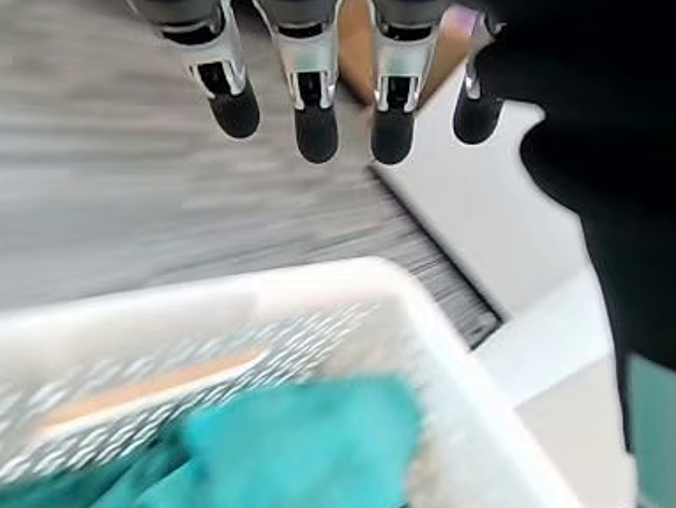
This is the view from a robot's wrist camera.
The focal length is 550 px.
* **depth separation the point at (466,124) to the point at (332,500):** 3 in
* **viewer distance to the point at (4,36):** 35 in
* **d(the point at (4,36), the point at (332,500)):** 38 in
